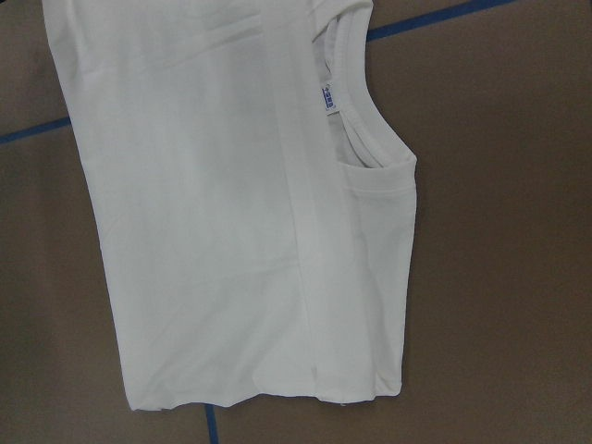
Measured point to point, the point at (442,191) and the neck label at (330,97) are 0.132m apart.
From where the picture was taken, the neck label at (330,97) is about 0.394m away.
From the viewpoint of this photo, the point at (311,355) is 0.409m away.
